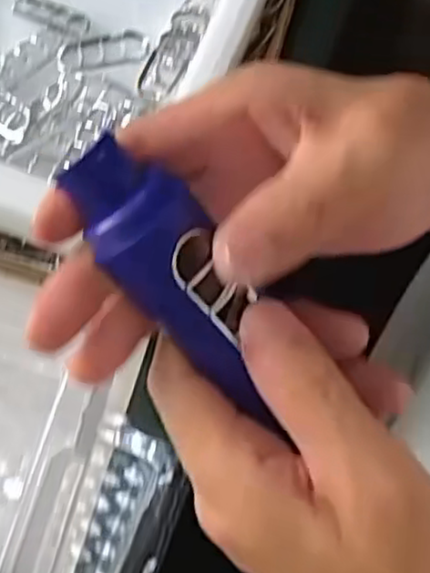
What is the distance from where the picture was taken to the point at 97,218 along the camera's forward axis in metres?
0.213

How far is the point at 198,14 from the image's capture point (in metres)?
0.378

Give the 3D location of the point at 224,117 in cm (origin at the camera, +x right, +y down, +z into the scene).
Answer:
(0.3, -5.7, 22.8)

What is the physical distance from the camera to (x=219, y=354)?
237 millimetres

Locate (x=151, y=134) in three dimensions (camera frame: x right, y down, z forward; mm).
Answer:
(-21, -51, 227)

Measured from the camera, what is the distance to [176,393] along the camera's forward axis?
0.786 feet

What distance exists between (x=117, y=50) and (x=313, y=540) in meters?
0.268

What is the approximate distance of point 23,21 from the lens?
37.0 centimetres

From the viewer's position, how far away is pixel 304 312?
0.264 meters

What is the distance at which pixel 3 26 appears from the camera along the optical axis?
370 mm

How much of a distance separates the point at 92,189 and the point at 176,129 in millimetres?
39

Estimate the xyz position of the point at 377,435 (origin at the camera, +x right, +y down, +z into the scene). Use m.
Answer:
(0.045, 0.041, 0.217)

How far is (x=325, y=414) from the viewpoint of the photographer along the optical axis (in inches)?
8.58

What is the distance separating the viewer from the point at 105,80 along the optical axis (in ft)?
1.197
